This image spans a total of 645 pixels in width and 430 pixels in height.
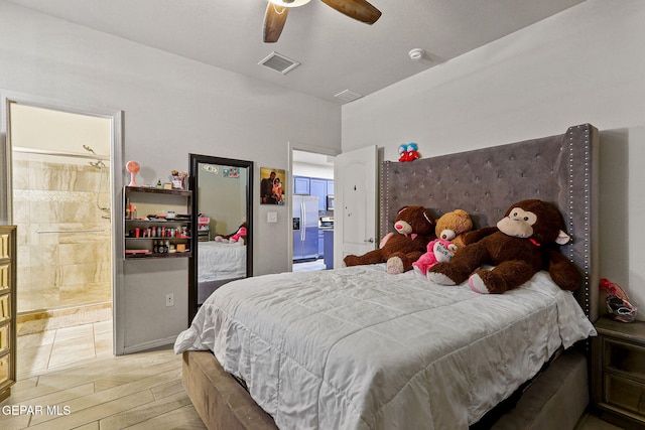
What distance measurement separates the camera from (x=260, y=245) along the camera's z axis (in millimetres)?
3512

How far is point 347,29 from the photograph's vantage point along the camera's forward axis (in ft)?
8.22

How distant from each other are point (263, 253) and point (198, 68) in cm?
201

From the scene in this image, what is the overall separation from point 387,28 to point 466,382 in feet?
8.20

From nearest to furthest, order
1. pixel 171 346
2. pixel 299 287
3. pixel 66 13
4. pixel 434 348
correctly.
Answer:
1. pixel 434 348
2. pixel 299 287
3. pixel 66 13
4. pixel 171 346

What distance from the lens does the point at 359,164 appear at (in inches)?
150

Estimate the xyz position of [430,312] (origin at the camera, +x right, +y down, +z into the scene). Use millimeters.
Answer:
(494, 446, 1416)

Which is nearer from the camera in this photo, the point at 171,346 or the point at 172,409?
the point at 172,409

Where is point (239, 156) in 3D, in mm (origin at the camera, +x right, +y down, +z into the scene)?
(-900, -633, 3363)

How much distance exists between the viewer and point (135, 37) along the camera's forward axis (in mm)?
2662

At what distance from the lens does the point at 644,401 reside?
175 centimetres

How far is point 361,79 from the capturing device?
3.40m

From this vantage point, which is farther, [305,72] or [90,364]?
[305,72]

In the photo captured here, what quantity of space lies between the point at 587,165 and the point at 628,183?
0.31 metres

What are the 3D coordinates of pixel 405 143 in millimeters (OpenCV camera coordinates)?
(918, -790, 3428)

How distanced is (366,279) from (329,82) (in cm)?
234

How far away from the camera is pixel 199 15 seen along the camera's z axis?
2.35 meters

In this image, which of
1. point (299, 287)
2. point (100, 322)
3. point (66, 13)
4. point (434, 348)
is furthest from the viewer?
point (100, 322)

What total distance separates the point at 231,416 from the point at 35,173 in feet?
13.4

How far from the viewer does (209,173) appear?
10.4 feet

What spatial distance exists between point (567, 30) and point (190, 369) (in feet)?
11.4

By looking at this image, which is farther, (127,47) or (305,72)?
(305,72)

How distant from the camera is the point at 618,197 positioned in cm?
207
